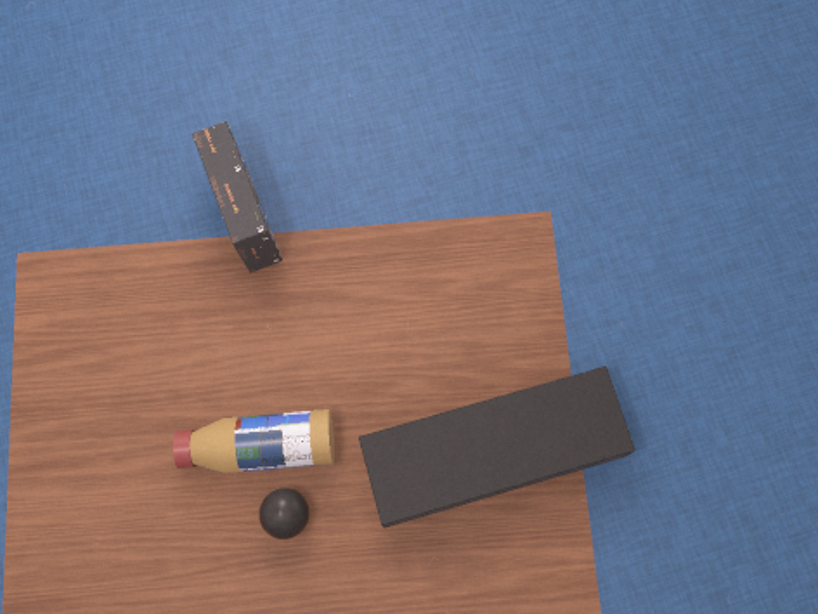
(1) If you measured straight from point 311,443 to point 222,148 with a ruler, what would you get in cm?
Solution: About 25.1 cm.
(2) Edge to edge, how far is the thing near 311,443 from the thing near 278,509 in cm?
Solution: About 1.6 cm.
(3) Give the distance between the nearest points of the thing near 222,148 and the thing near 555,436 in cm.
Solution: About 17.5 cm.
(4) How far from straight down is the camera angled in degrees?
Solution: About 15°.
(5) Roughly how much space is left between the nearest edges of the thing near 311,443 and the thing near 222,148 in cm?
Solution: About 12.9 cm.
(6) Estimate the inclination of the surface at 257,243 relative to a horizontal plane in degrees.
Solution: About 89°.
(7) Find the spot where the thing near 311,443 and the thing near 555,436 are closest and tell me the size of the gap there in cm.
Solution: About 2.3 cm.
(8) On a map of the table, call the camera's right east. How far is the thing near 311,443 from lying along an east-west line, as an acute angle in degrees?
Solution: About 4°.
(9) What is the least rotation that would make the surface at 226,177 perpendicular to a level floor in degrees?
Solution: About 90°.
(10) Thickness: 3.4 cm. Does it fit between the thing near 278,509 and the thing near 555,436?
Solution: Yes.
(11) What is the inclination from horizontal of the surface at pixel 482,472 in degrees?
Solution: About 0°.
